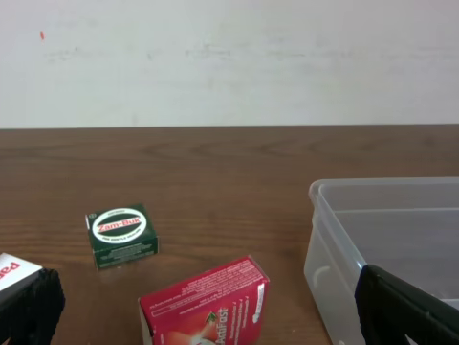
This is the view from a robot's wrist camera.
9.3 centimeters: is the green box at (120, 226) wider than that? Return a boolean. False
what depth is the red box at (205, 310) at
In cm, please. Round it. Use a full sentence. The image puts the red box at (205, 310) at a depth of 20 centimeters.
